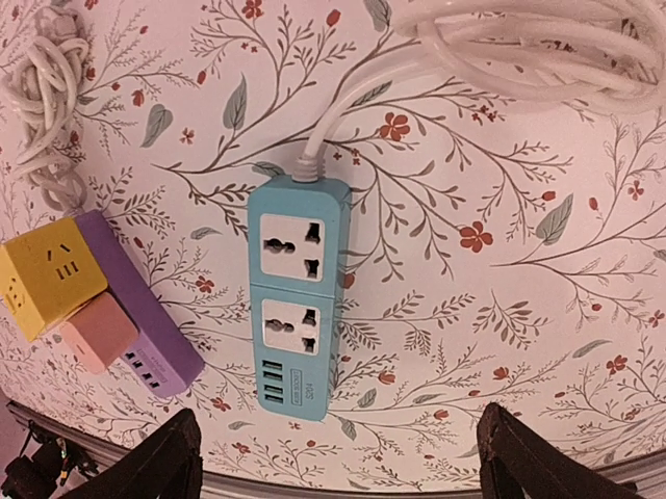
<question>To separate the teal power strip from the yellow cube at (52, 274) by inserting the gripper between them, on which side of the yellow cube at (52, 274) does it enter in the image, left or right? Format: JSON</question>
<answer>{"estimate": "right"}</answer>
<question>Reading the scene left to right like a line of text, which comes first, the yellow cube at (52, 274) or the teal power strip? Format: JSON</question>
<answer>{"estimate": "the yellow cube"}</answer>
